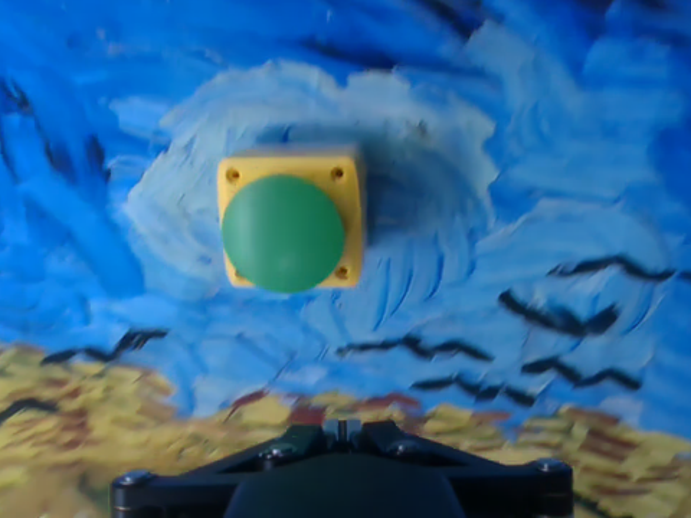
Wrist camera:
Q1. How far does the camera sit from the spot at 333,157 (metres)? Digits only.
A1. 0.311

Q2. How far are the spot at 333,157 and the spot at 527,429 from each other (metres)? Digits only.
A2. 0.224

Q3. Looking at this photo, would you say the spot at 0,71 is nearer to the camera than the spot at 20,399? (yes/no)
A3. Yes

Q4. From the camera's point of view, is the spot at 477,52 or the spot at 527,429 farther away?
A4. spot at 527,429

